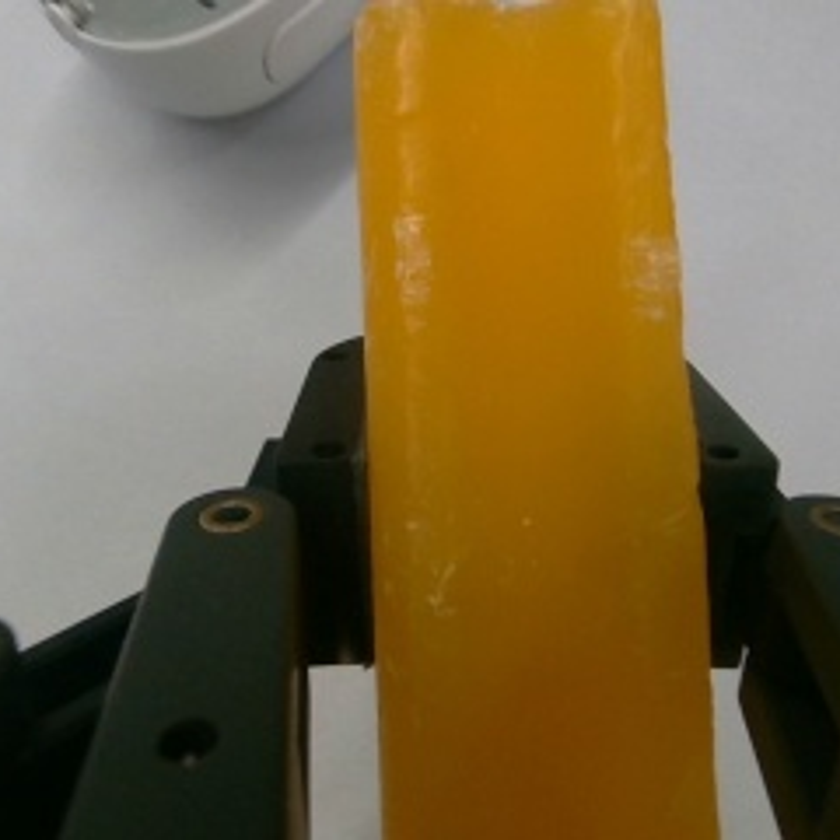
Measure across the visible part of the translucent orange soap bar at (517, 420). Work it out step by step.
Real size ~ 3.3 cm
Edges: (369, 427), (688, 412)
Size in the image = sqrt((688 - 369)**2 + (427 - 412)**2) = 319 px
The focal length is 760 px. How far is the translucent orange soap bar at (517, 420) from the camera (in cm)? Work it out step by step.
Distance = focal length * real size / size in the image = 760 * 3.3 / 319 = 7.9 cm
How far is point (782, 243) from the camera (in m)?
0.218
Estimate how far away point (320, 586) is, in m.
0.084
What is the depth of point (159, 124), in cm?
22.9
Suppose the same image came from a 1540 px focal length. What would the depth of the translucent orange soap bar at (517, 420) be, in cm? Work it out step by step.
Distance = focal length * real size / size in the image = 1540 * 3.3 / 319 = 15.9 cm
